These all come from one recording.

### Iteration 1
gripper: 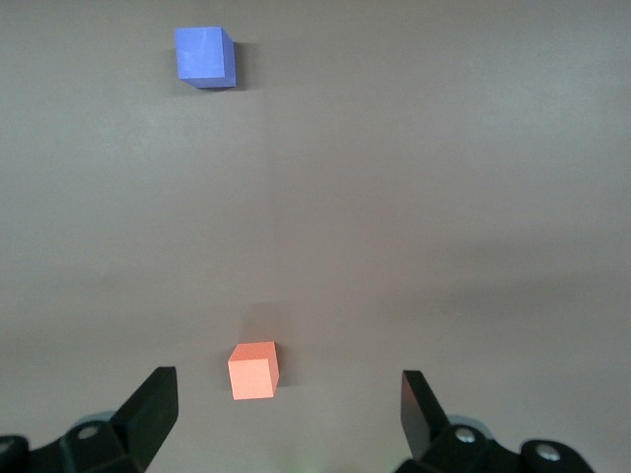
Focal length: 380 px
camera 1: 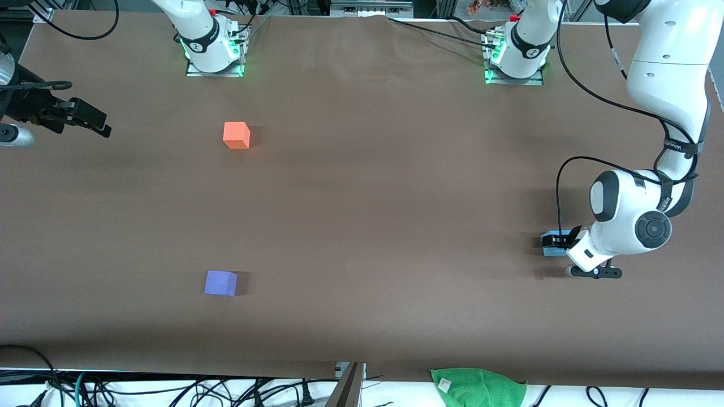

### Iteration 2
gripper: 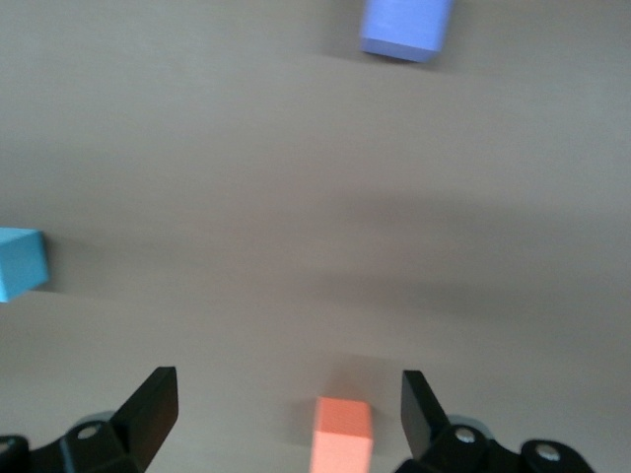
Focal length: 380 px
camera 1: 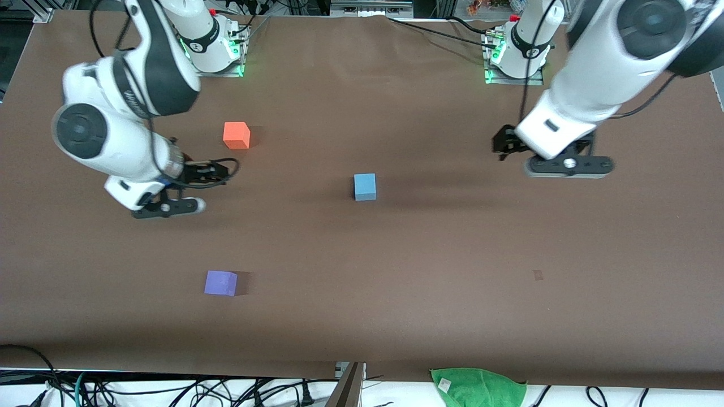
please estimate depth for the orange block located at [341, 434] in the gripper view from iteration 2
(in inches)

16.5 in

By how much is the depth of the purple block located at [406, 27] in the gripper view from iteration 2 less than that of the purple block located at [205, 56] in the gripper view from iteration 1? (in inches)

7.1 in

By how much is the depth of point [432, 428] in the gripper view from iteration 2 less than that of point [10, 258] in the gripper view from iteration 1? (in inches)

19.1 in

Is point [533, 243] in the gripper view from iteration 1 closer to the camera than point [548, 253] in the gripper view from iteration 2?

no

